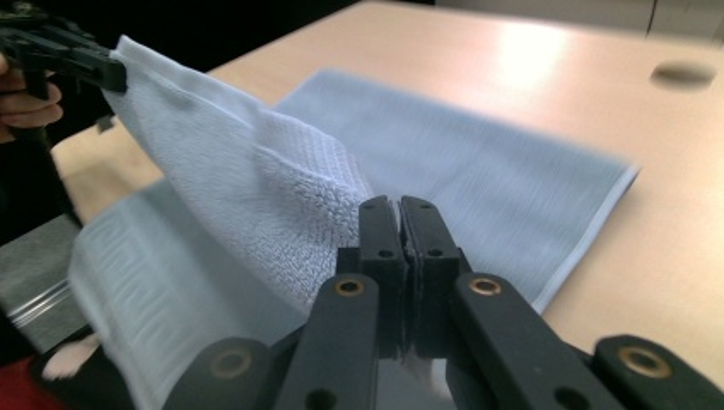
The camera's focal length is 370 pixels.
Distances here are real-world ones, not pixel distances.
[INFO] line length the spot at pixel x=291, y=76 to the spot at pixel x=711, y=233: 49.3 cm.
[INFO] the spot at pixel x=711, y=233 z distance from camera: 24.6 cm.
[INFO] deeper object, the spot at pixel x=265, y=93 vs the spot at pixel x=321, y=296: The spot at pixel x=265, y=93.
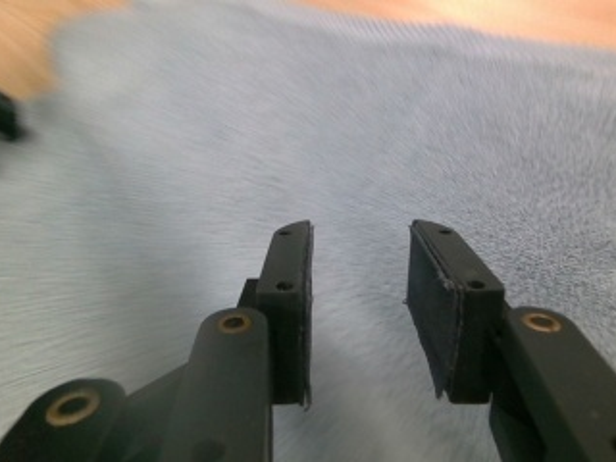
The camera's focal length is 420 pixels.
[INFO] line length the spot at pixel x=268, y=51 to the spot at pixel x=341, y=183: 11.2 cm.
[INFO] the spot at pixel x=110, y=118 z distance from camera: 24.6 cm.
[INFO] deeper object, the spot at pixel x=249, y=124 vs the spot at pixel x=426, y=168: The spot at pixel x=249, y=124.
